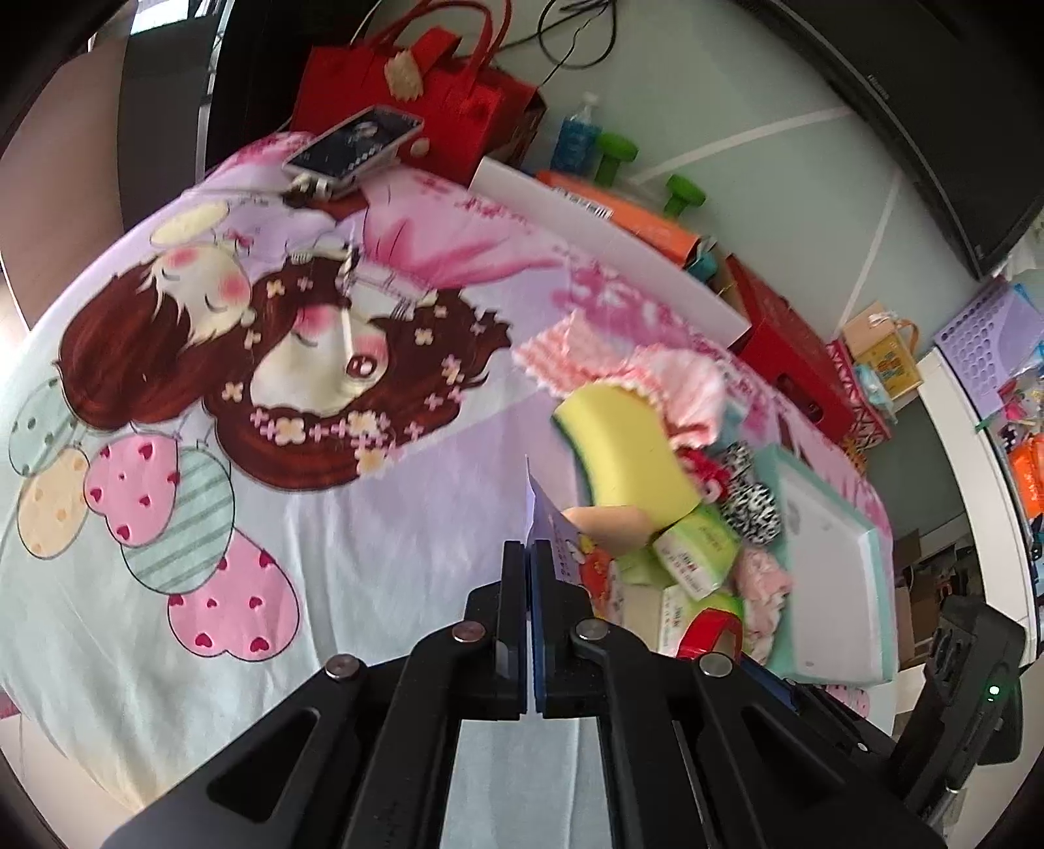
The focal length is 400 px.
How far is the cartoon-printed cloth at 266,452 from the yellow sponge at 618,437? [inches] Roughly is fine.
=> 8 in
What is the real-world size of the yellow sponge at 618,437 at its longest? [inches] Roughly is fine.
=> 4 in
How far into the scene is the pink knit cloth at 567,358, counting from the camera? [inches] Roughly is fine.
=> 11 in
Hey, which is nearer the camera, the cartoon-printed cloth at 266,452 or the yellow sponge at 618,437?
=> the cartoon-printed cloth
